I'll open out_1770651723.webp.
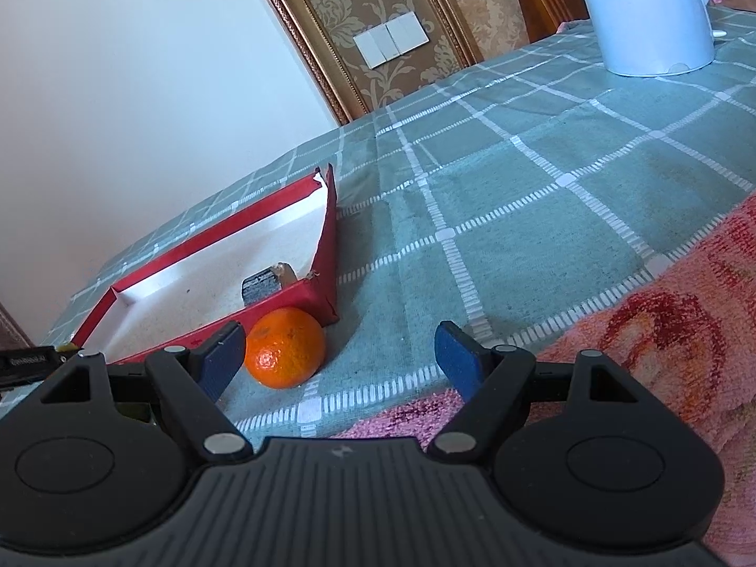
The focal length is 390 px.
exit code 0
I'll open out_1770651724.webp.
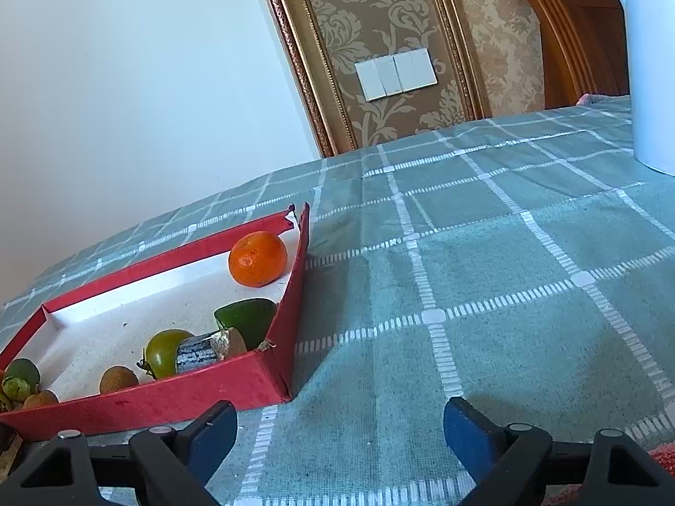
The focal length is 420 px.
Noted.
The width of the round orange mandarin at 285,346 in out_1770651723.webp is 45 mm.
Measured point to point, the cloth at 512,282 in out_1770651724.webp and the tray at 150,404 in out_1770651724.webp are 213 mm apart.
